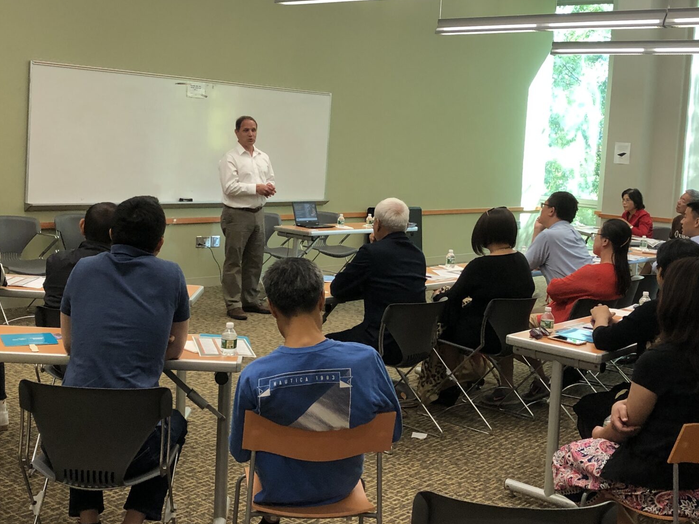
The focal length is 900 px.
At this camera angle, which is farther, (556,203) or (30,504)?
(556,203)

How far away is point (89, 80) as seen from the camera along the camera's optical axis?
7.37m

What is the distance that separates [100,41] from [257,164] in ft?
5.55

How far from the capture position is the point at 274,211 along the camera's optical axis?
9.18m

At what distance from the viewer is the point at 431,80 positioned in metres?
10.6

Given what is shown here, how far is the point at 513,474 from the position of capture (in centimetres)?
445

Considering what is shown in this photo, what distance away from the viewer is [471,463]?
456 cm

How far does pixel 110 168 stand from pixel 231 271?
1.36 metres

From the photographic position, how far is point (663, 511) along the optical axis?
10.1 ft

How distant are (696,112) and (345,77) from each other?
5.15 m

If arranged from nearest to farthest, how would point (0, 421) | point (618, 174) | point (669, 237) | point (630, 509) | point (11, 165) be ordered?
1. point (630, 509)
2. point (0, 421)
3. point (11, 165)
4. point (669, 237)
5. point (618, 174)

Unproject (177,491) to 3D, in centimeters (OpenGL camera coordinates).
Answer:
(-75, -100, -397)

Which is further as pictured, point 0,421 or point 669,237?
point 669,237

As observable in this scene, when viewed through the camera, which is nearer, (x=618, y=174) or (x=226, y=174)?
(x=226, y=174)

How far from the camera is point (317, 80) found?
9.32 meters

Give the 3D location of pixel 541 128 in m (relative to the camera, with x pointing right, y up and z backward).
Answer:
(2.69, 1.87, -12.55)

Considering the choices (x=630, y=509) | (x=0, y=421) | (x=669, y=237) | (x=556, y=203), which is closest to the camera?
(x=630, y=509)

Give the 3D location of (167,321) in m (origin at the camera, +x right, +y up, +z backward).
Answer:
(-0.63, -0.20, -3.10)

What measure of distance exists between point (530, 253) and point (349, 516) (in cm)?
326

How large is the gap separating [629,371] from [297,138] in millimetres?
4307

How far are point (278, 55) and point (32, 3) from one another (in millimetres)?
2637

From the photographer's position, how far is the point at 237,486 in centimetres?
300

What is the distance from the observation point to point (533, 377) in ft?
19.4
